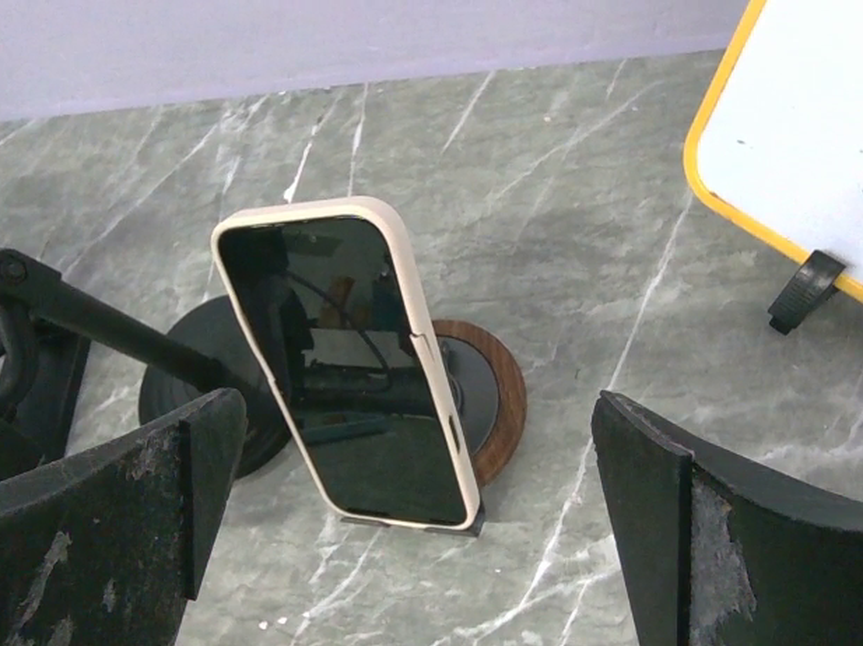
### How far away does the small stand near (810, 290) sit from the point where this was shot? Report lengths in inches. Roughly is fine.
~9 in

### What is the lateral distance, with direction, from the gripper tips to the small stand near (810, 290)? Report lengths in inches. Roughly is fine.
Right by 6 in

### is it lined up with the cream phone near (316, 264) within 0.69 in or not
No

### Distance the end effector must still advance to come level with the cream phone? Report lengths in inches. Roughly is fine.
~3 in

